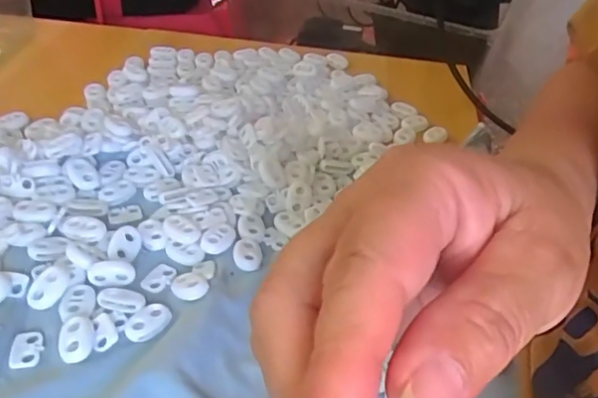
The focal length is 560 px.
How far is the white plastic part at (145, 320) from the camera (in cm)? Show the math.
Opposite edges: (126, 337), (168, 307)
Actual span ≈ 2.4 cm
Span in pixels = √((168 − 126)² + (337 − 307)²) = 52 px
Distance from the camera = focal length × actual span / span in pixels = 560 × 2.4 / 52 = 25.8 cm
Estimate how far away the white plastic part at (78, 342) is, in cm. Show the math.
Opposite edges: (75, 316), (75, 363)
Actual span ≈ 2.2 cm
Span in pixels = 363 − 316 = 47 px
Distance from the camera = focal length × actual span / span in pixels = 560 × 2.2 / 47 = 26.2 cm
